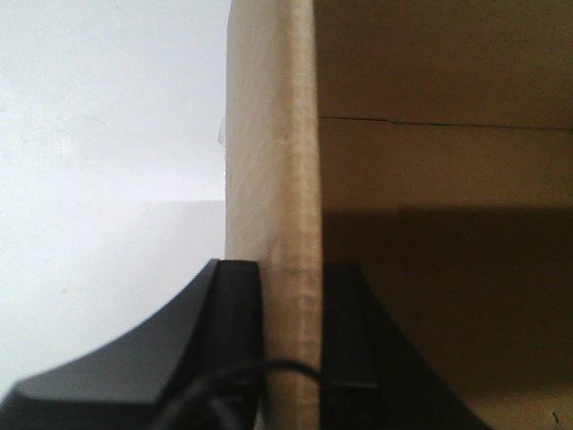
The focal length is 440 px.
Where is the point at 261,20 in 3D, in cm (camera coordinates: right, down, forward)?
(-0.4, -5.2, 13.0)

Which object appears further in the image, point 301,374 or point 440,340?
point 440,340

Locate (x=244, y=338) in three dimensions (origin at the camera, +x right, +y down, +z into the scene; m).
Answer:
(-0.006, 0.028, 0.085)

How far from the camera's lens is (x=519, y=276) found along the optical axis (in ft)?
1.207

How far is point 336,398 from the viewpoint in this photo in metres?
0.074

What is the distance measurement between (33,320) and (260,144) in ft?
1.037

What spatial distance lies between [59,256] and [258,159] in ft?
1.011

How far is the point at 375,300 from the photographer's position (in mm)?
98

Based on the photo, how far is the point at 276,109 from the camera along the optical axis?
107mm

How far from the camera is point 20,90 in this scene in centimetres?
41.7

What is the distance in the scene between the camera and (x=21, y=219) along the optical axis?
0.367m

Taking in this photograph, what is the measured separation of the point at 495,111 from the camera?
37.6cm

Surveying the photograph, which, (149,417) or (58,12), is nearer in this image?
(149,417)

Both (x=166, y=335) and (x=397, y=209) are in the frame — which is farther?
(x=397, y=209)

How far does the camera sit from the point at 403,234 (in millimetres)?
366

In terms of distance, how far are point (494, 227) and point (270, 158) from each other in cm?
33.4

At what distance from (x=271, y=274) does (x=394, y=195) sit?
292 millimetres

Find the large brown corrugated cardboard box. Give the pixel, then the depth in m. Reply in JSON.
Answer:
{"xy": [295, 179], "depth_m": 0.092}
